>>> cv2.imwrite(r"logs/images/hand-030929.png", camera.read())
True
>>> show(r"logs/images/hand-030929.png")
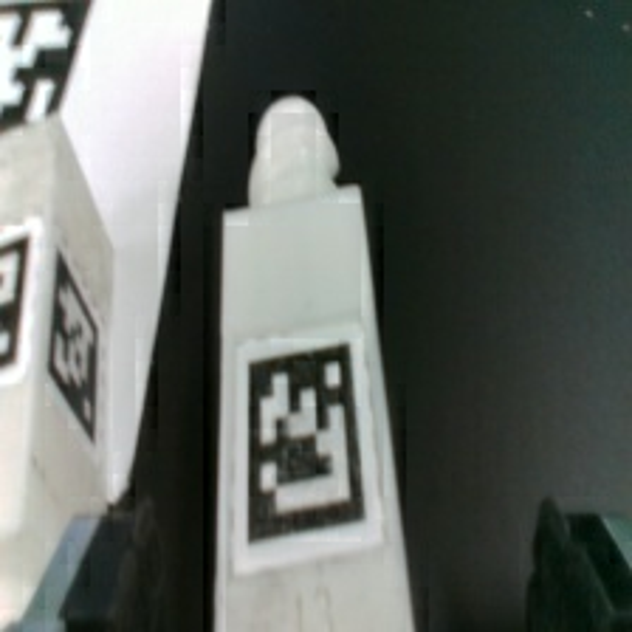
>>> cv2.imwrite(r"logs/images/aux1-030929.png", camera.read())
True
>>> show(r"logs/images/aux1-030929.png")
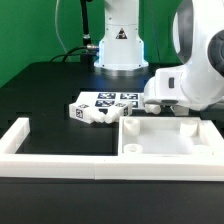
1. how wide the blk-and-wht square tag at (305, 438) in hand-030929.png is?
19 millimetres
